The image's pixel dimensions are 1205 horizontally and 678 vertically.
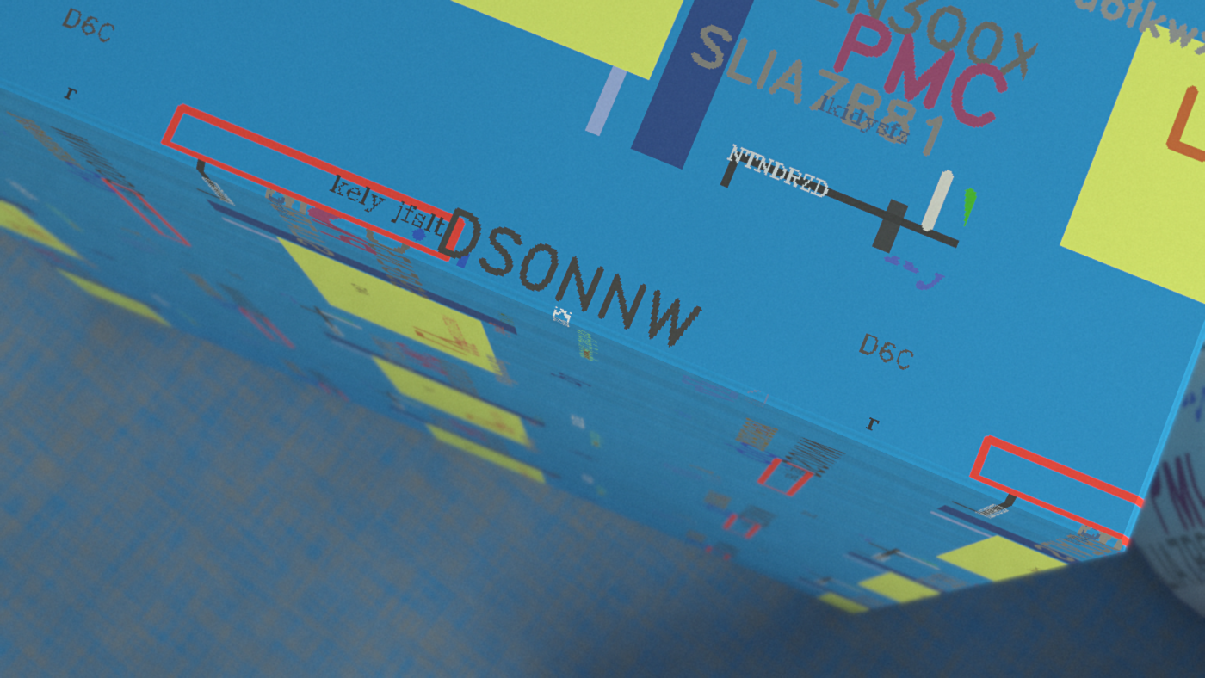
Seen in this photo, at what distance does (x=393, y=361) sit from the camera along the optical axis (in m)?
0.285

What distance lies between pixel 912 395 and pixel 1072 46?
0.037 meters

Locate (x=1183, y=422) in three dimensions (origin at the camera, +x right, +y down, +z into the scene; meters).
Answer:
(0.099, 0.014, 0.338)

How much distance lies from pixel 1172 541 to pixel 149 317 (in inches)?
7.98

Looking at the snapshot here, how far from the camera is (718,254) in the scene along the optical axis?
18.4 cm

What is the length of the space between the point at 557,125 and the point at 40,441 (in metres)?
0.239

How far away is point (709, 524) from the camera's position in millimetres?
329

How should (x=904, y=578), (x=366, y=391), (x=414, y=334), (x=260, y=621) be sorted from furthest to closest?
(x=260, y=621)
(x=366, y=391)
(x=904, y=578)
(x=414, y=334)

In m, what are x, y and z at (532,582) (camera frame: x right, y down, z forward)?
(-0.014, 0.048, 0.391)

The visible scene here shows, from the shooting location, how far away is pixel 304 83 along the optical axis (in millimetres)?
187

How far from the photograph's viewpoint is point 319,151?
186 millimetres

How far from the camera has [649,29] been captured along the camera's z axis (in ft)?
0.616

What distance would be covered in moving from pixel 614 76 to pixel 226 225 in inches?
2.10

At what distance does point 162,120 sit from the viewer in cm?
18.7

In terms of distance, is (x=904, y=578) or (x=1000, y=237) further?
(x=904, y=578)

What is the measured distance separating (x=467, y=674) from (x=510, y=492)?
37 mm

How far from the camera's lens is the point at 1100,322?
0.600ft

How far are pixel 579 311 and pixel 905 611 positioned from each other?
0.222m

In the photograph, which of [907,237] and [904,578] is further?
[904,578]

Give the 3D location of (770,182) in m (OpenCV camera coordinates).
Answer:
(0.016, -0.015, 0.185)

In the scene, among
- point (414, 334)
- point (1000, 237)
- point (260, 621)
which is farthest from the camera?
point (260, 621)

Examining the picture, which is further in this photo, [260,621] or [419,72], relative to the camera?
[260,621]

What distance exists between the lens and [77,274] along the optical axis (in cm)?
36.8
